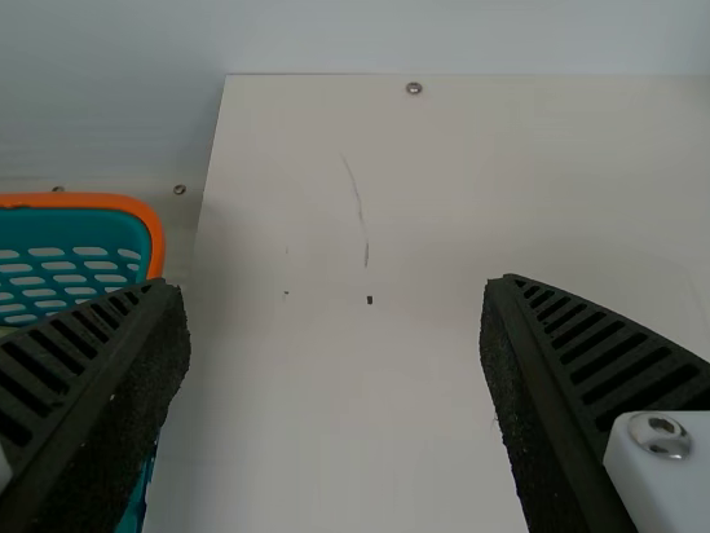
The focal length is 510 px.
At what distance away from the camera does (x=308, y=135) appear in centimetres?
41.8

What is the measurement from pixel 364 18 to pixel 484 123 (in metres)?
0.13

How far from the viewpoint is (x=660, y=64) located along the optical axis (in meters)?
0.44

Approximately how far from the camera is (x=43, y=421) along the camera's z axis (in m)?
0.08

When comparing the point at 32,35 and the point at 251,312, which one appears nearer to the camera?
the point at 251,312

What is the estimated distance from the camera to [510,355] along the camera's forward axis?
9.6cm

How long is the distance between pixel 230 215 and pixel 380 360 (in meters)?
0.16

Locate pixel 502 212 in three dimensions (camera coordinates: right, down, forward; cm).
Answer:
(11.3, -4.1, 38.1)

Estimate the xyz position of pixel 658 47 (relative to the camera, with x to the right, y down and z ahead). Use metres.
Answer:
(0.264, -0.190, 0.420)

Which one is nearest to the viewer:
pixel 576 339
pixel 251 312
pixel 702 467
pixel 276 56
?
pixel 702 467

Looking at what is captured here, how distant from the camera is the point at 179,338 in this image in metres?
0.12

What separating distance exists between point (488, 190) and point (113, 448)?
0.35 m

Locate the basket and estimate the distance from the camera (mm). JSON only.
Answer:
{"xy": [53, 268], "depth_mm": 394}

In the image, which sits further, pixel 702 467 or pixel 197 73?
pixel 197 73

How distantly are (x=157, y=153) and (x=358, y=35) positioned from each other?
259 millimetres

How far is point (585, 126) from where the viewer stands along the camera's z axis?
419mm

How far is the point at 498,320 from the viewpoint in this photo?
10.5 centimetres

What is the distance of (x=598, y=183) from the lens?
15.44 inches
